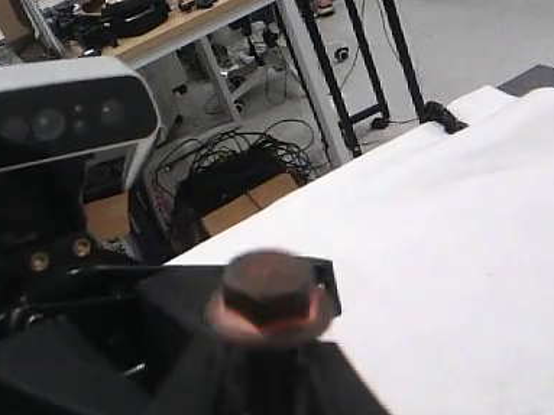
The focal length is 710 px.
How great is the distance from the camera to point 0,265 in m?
0.203

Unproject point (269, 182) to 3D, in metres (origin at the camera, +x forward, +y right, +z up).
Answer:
(2.104, -0.022, 0.074)

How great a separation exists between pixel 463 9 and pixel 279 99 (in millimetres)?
983

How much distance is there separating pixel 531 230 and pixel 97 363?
0.493 m

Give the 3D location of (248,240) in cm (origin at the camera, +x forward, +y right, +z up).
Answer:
(73.0, -3.0, -3.4)

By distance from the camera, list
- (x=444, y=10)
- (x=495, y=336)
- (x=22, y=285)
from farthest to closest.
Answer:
(x=444, y=10)
(x=495, y=336)
(x=22, y=285)

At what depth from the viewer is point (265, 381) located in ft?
0.344

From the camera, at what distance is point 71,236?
0.211m

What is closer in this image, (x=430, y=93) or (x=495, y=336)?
(x=495, y=336)

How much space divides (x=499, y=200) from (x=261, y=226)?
0.802 ft

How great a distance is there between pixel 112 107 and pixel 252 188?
6.271 feet

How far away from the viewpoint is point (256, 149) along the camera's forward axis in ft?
7.470

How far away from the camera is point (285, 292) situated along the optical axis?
10.7cm

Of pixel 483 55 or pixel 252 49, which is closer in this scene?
pixel 483 55

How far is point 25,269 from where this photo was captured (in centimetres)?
19.7

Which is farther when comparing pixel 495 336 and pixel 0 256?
pixel 495 336

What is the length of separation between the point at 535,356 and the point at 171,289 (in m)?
0.357

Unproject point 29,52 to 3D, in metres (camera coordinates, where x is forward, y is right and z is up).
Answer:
(1.850, -0.650, 0.407)

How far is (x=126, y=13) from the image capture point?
1820 millimetres

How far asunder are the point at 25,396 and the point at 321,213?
0.585m

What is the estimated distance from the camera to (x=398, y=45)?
2.207 metres

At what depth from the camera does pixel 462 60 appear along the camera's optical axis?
2826mm

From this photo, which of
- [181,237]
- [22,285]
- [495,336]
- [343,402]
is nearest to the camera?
[343,402]
